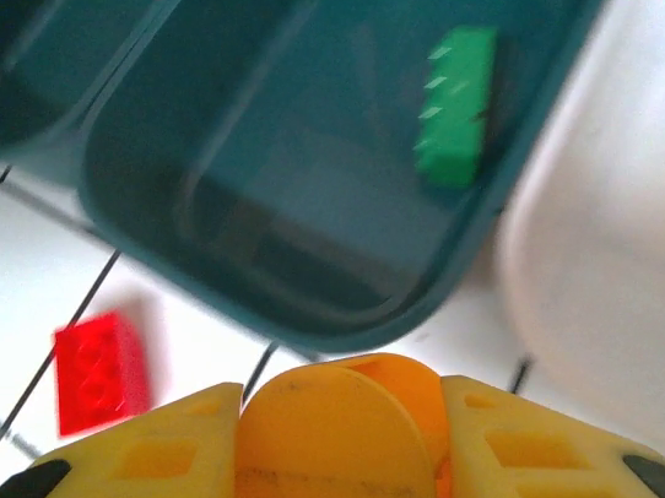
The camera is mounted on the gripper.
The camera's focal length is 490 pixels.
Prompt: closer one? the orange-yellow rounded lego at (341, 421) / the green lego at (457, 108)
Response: The orange-yellow rounded lego, by the look of it.

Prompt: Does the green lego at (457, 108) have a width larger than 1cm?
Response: yes

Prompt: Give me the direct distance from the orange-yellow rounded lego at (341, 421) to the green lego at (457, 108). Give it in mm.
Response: Just about 158mm.

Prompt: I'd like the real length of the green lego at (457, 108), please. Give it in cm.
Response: I'd guess 7.2cm.

